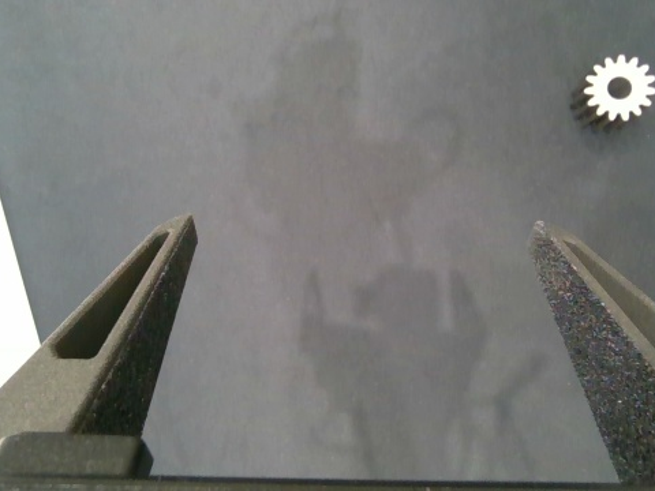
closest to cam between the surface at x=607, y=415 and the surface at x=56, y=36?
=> The surface at x=607, y=415.
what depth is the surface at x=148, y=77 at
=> 35.0 centimeters.
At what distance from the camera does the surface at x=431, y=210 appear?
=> 32.0 centimeters.
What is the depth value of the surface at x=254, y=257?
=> 33.8 centimeters.
